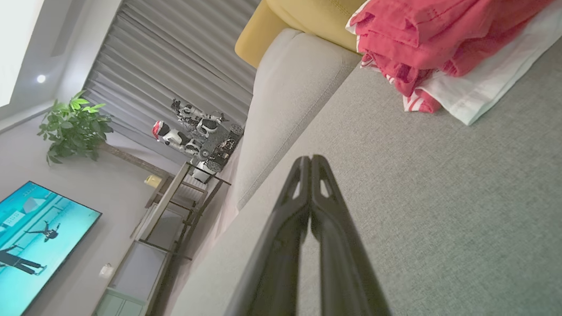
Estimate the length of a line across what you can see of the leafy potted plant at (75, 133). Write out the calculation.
Actual size ≈ 63.1 cm
Edge pixels: (65, 103), (84, 156)
Size in pixels = √((84 − 65)² + (156 − 103)²) = 56 px
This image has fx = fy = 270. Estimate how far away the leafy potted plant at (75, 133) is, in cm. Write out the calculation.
Distance from the camera = focal length × actual size ÷ size in pixels = 270 × 63.1 ÷ 56 = 304.2 cm
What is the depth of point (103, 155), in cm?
324.9
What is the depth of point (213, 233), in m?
2.11
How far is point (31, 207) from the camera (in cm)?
222.7
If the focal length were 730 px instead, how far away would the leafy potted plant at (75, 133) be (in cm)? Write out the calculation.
Distance from the camera = focal length × actual size ÷ size in pixels = 730 × 63.1 ÷ 56 = 822.6 cm
